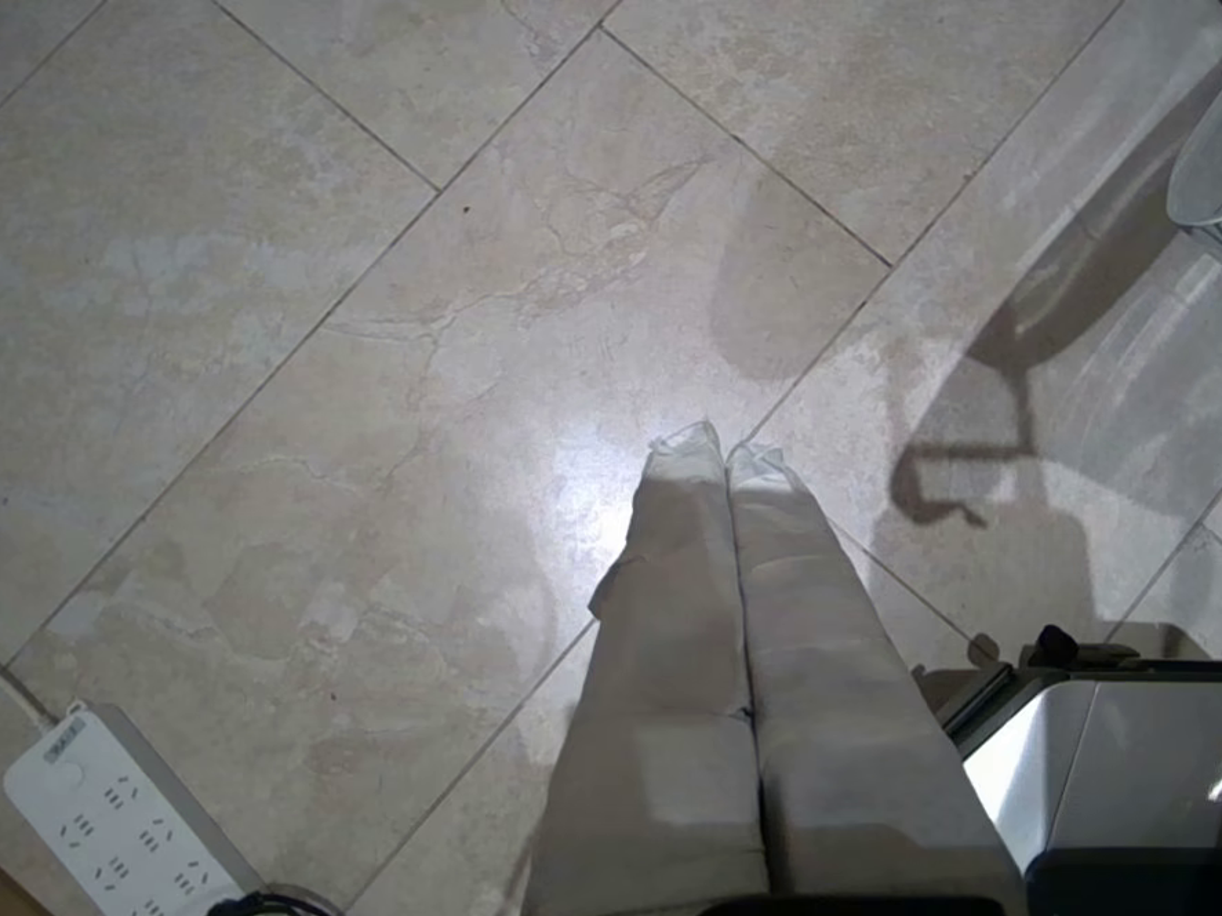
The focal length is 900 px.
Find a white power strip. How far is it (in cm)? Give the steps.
Pixel: (124, 833)
Edges: (72, 874), (182, 784)
Apparent span = sqrt((182 - 72)**2 + (874 - 784)**2) = 142 px
True span ~ 10.7 cm
Depth = focal length * true span / apparent span = 900 * 10.7 / 142 = 67.8 cm
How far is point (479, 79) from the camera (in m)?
0.773
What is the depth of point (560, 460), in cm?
74.6
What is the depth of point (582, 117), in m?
0.772
